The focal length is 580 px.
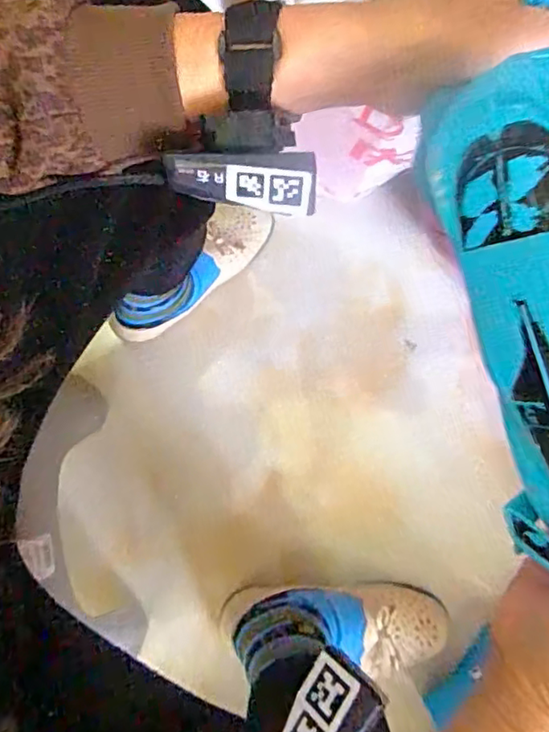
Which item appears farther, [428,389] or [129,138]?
[428,389]

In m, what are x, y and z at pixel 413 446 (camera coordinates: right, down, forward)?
(0.165, 0.083, 0.734)

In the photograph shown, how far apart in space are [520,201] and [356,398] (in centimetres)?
56.4

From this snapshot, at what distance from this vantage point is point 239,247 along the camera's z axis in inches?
27.23

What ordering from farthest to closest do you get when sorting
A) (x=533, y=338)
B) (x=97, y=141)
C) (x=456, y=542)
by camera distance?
(x=456, y=542) → (x=97, y=141) → (x=533, y=338)

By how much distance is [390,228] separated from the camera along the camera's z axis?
0.716m

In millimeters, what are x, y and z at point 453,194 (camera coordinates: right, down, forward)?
(72, -71, 225)

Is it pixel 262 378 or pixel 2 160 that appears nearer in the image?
pixel 2 160

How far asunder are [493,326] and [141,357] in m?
0.590

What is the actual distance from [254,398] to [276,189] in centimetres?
52.4

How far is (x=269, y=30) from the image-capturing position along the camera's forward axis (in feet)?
0.775

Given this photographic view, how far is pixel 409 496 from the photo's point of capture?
0.725m

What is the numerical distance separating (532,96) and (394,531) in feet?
1.956

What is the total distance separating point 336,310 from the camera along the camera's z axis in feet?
2.445

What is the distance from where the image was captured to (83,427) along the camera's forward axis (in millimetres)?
661

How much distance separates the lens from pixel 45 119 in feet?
0.766

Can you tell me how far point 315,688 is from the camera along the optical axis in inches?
10.67

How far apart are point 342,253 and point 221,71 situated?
0.506 meters

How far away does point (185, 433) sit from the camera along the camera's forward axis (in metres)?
0.761

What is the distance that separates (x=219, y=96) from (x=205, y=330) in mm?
523

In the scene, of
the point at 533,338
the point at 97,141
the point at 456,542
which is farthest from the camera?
the point at 456,542

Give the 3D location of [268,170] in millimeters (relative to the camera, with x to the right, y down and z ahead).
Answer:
(-2, -88, 247)

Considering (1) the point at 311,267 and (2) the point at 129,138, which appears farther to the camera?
(1) the point at 311,267
